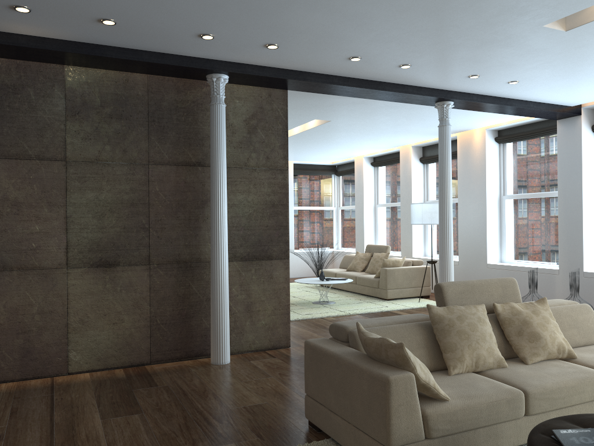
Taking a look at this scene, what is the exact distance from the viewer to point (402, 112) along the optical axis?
296 inches

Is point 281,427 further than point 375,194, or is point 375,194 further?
point 375,194

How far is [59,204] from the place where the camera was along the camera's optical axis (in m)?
4.79

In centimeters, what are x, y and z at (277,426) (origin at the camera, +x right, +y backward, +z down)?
(-13, -354, 140)

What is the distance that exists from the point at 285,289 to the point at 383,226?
690cm

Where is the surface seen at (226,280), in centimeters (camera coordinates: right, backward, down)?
(-71, -518, 58)

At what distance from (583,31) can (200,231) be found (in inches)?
156

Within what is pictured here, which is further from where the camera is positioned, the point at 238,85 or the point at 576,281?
the point at 576,281

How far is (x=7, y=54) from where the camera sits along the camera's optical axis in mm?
4490

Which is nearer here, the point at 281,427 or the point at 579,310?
the point at 281,427

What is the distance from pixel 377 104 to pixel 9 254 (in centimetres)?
473

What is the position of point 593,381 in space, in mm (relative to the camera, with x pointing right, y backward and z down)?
(1932, -3357, 1031)

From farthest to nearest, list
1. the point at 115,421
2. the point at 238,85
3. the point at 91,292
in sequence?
the point at 238,85
the point at 91,292
the point at 115,421

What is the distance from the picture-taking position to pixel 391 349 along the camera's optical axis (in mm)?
2800

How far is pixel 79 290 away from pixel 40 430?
1579 mm

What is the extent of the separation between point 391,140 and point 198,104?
5.50m

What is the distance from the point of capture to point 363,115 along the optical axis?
7.68m

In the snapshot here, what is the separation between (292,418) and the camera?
145 inches

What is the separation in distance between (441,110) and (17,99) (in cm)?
470

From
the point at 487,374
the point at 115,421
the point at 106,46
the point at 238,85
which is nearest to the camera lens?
the point at 487,374

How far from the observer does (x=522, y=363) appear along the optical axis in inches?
142

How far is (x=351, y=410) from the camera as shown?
9.82 feet

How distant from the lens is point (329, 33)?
4360 mm
